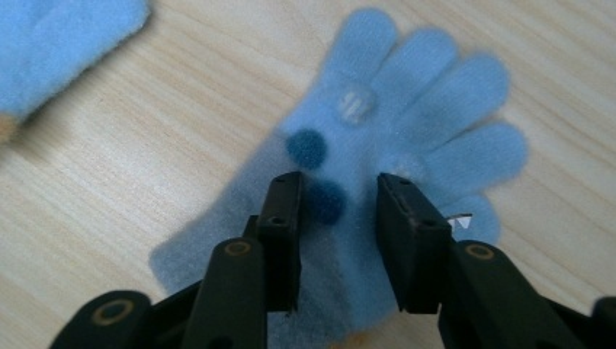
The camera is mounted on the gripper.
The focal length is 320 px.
[request] please estimate depth for the spot at pixel 583,31
[millimeters] No need to be exact. Digits only.
[reply] 111
[request] How far is the spot at pixel 144,279 from me, looking through this camera? [millimeters] No need to be exact. Digits only.
[reply] 115
[request] Along the viewing direction, how far away is the spot at pixel 191,51? [millimeters] No need to be exact. Digits only.
[reply] 115
[request] what is distance of the spot at pixel 445,21 to the camera
[millimeters] No need to be exact. Digits only.
[reply] 112
[request] Can you tell if the spot at pixel 419,42 is more than 200mm away from the camera?
[reply] No.
[request] Give the depth of the spot at pixel 57,96 relative to the camera. [millimeters] No need to be exact. Digits only.
[reply] 117
